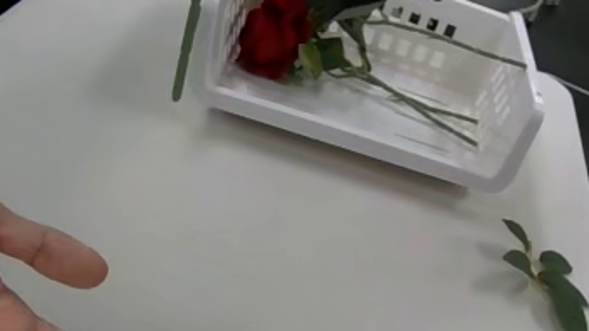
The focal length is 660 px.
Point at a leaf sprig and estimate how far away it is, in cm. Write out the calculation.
Location: (552, 274)
Endpoints: (504, 221), (586, 321)
Span in pixels = √((586 - 504)² + (321 - 221)²) = 129 px
True span ≈ 14.0 cm
Distance from the camera = focal length · true span / span in pixels = 660 · 14.0 / 129 = 71.6 cm
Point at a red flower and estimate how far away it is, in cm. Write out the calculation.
Location: (272, 39)
Endpoints: (248, 14), (309, 37)
Span in pixels = √((309 - 248)² + (37 - 14)²) = 65 px
True span ≈ 7.5 cm
Distance from the camera = focal length · true span / span in pixels = 660 · 7.5 / 65 = 76.2 cm
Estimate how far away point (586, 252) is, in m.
0.733
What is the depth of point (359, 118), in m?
0.773
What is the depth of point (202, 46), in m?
0.666
